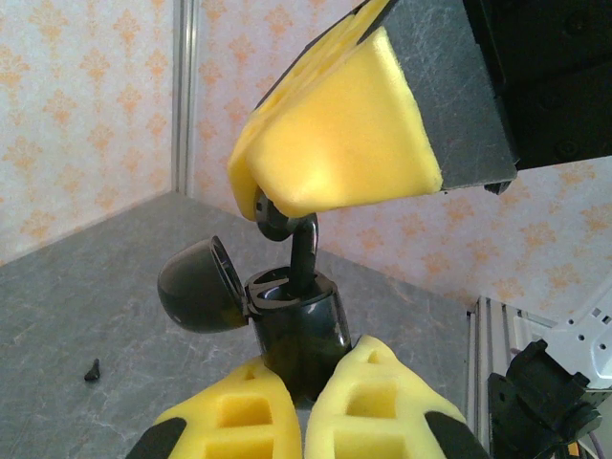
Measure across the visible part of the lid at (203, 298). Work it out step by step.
Physical span ≈ 2.4 cm
Edge pixels: (182, 252), (218, 331)
Apparent span = √((218 − 182)² + (331 − 252)²) = 87 px
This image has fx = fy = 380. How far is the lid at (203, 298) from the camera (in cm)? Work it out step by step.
Distance from the camera = focal length × physical span ÷ apparent span = 380 × 2.4 ÷ 87 = 10.5 cm
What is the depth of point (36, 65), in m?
0.549
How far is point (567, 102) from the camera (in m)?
0.097
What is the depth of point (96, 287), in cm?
57.8
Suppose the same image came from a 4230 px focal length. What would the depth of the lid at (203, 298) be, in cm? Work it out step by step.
Distance from the camera = focal length × physical span ÷ apparent span = 4230 × 2.4 ÷ 87 = 116.7 cm
